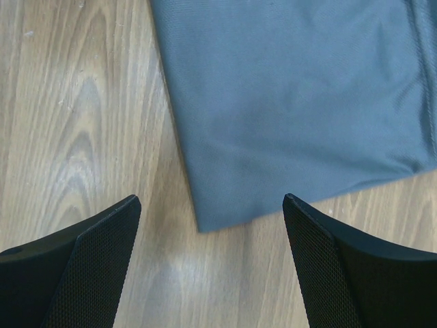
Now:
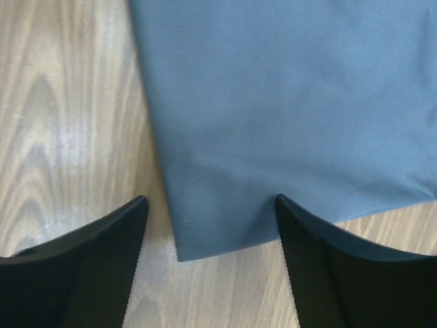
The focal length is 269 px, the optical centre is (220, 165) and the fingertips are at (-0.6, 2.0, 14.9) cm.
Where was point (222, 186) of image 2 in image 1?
[232, 164]
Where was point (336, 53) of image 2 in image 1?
[314, 58]
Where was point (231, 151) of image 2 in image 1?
[237, 136]
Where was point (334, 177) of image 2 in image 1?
[324, 156]
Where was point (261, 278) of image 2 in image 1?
[267, 247]
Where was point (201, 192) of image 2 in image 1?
[215, 169]
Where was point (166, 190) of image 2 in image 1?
[187, 169]
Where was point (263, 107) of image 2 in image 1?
[260, 101]
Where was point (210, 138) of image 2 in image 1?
[220, 125]
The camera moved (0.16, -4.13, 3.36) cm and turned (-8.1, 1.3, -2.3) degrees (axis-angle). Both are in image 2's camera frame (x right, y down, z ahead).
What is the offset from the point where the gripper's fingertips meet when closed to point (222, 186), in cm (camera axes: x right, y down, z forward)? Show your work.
Same point in image 1: (232, 164)
Lens distortion: small
With the camera's turn undone = (232, 164) rotated by (8.1, -1.3, 2.3) degrees = (227, 126)
Parallax in y = 126 - 186 = -60 px
Pixels from centre = 126 - 165 = -39 px
Depth = (focal length * move down - pixels from centre * move ahead) / parallax = (269 * (-4.13) - (-39) * 3.36) / (-60) = (-1110.97 - (-131.04)) / (-60) = -979.93 / (-60) = 16.3 cm
Right of the camera = (x - centre x) * depth / focal length = (222 - 220) * 16.3 / 269 = 0.1 cm
Down from the camera = (y - centre y) * depth / focal length = (186 - 165) * 16.3 / 269 = 1.3 cm
Offset = (right, down, depth) - fingertips = (0.1, 1.3, 16.3) - (-0.6, 2.0, 14.9) = (0.7, -0.7, 1.4) cm
Is that point where the fingertips would close? maybe
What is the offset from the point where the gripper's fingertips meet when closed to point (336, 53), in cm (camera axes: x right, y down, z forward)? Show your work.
Same point in image 1: (314, 58)
Lens distortion: small
With the camera's turn undone = (314, 58) rotated by (8.1, -1.3, 2.3) degrees = (319, 16)
Parallax in y = 16 - 53 = -37 px
Pixels from centre = 16 - 165 = -149 px
Depth = (focal length * move down - pixels from centre * move ahead) / parallax = (269 * (-4.13) - (-149) * 3.36) / (-37) = (-1110.97 - (-500.64)) / (-37) = -610.33 / (-37) = 16.5 cm
Right of the camera = (x - centre x) * depth / focal length = (336 - 220) * 16.5 / 269 = 7.1 cm
Down from the camera = (y - centre y) * depth / focal length = (53 - 165) * 16.5 / 269 = -6.9 cm
Offset = (right, down, depth) - fingertips = (7.1, -6.9, 16.5) - (-0.6, 2.0, 14.9) = (7.7, -8.9, 1.6) cm
Is that point where the fingertips would close? no
